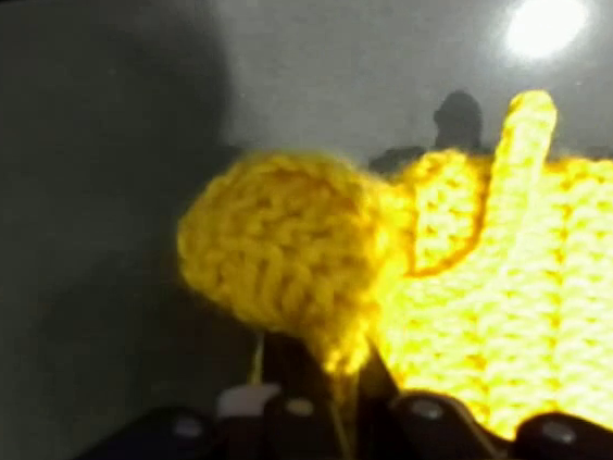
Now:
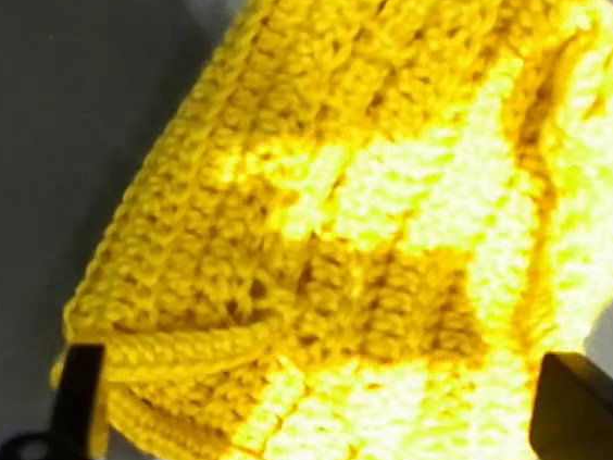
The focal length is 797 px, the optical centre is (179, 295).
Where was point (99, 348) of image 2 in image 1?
on the gripper
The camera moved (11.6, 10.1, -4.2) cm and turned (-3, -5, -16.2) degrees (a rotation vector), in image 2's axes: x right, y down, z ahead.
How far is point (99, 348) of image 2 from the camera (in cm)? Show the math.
In image 1: it moves with the camera, so can't triangulate
Depth ≈ 15.1 cm
